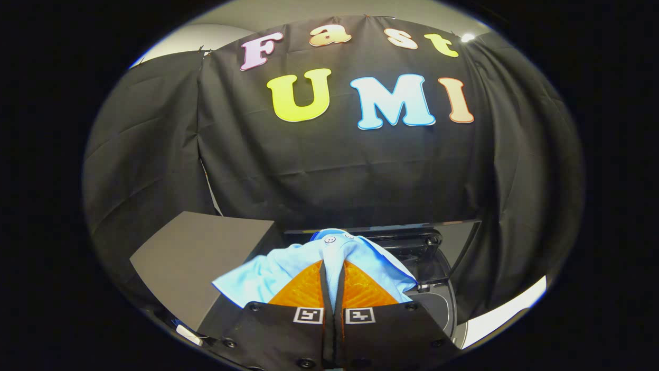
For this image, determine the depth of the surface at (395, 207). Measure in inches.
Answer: The depth is 32.2 in.
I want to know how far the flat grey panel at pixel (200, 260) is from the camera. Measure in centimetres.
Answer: Estimated at 20.7 cm.
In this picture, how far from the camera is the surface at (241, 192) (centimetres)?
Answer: About 91.7 cm.
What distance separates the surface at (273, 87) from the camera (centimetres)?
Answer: Estimated at 72.3 cm.
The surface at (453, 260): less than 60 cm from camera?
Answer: Yes.
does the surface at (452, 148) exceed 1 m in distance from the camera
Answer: No.
